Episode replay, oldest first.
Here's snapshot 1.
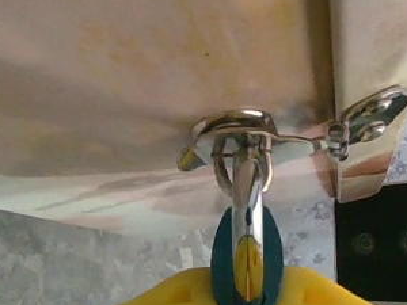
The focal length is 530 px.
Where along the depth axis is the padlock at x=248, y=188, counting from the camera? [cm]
8.1

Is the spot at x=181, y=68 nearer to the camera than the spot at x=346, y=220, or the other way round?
spot at x=181, y=68

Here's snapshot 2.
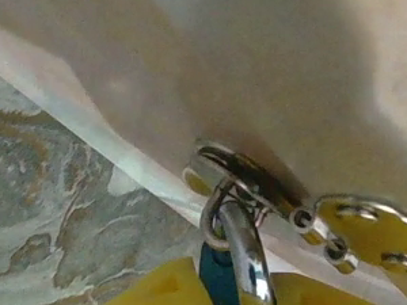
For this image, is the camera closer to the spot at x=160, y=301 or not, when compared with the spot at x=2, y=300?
Yes.

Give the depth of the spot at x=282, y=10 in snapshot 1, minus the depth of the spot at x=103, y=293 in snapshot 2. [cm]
-7.2

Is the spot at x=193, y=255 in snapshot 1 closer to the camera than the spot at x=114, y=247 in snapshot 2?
No.

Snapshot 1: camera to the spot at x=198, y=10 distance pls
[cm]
6.1

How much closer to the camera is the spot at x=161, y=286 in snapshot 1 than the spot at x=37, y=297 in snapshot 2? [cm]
3.5

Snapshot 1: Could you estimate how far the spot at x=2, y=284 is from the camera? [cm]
18.8

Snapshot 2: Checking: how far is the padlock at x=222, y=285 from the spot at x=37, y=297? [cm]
5.5

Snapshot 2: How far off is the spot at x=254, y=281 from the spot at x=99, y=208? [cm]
6.1

